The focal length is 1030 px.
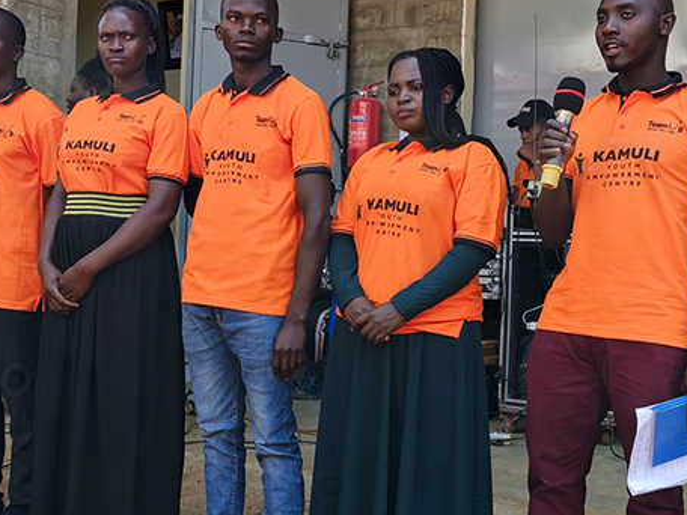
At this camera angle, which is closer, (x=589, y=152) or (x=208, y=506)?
(x=589, y=152)

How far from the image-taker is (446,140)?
9.95 ft

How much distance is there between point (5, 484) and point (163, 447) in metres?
1.65

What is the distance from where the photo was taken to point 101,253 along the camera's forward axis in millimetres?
3296

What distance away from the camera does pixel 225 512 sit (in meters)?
3.34

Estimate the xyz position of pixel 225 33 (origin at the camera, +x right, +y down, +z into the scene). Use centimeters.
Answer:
(-38, -72, 336)

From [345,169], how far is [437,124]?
4432 mm

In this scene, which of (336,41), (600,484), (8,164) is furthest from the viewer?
(336,41)

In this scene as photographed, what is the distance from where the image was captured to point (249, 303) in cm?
323

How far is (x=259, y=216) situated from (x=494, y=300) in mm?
3471

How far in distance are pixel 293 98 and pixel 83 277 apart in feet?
2.86

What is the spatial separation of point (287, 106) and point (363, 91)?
4.20 m

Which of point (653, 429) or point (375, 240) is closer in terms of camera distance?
point (653, 429)

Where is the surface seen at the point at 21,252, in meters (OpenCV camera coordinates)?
(-1.14, -0.02, 3.74)

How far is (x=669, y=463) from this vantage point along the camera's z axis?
252cm

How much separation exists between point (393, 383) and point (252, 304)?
0.54 meters

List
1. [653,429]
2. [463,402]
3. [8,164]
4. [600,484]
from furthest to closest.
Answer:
[600,484] > [8,164] > [463,402] > [653,429]

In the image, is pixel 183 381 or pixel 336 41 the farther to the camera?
pixel 336 41

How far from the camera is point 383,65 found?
24.6ft

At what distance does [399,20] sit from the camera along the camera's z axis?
744 centimetres

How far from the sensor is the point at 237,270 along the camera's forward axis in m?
3.25

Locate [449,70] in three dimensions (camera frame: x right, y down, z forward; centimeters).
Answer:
(33, -58, 314)

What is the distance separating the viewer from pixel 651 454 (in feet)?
8.09
